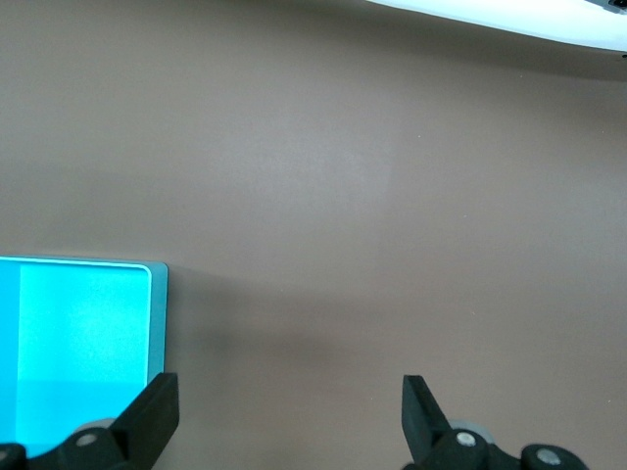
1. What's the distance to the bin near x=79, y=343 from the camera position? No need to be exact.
602 millimeters
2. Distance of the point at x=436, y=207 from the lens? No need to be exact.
634 millimeters
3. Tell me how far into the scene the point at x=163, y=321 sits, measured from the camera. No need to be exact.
585 millimeters
